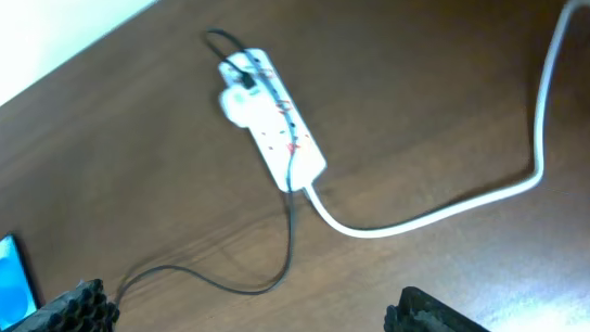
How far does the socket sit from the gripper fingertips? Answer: 14.5 inches
